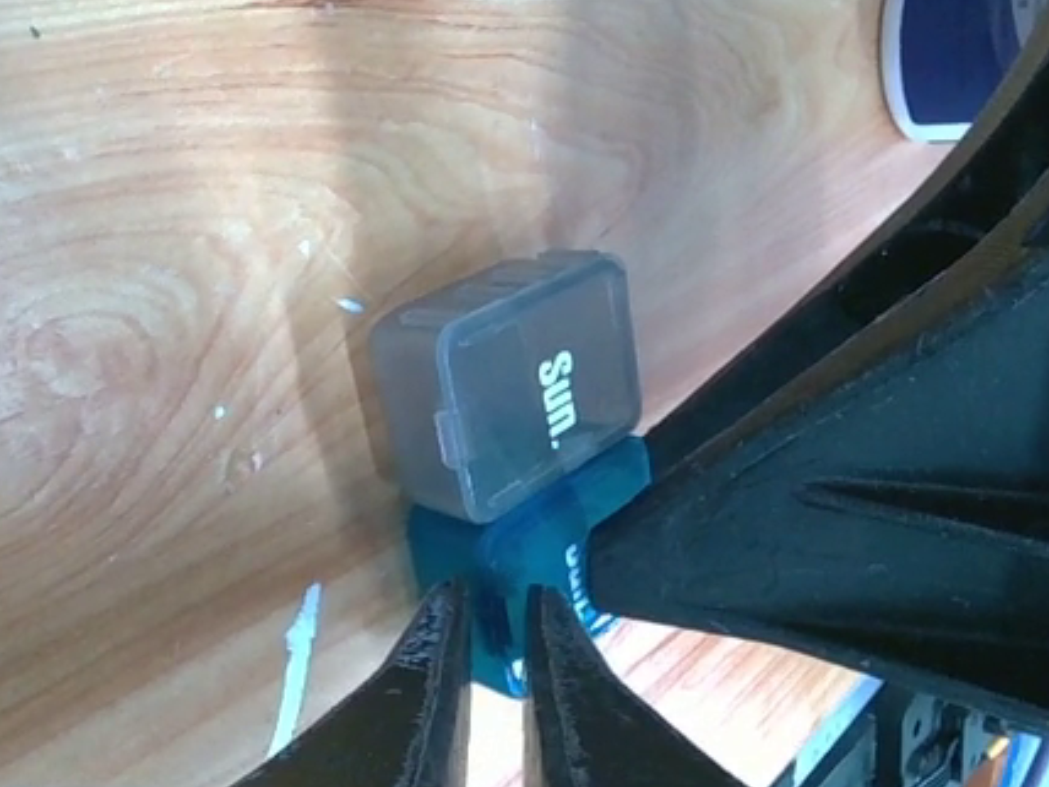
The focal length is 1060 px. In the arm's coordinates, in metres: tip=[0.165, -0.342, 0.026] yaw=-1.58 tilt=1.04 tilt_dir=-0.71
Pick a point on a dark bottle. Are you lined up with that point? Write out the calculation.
Dark bottle: pixel (964, 15)
Spot straight below the gripper: (398, 582)
Offset right in the image: about 0.146 m
Offset up in the image: about 0.107 m
Image right, in the arm's axes = (cos(yaw), sin(yaw)) = (cos(-1.58), sin(-1.58)) = (-0.009, -1.000)
Image up, in the arm's axes = (-sin(yaw), cos(yaw)) = (1.000, -0.009)
Move = offset right * image right + offset up * image up = 0.146 * (-0.009, -1.000) + 0.107 * (1.000, -0.009) = (0.106, -0.147) m
Target = tip + move = (0.165, -0.342) + (0.106, -0.147) = (0.271, -0.489) m
Distance to move = sqrt(0.106^2 + (-0.147)^2) = 0.181 m
Lined up (within 0.02 m)? 0.181 >= 0.02, so no
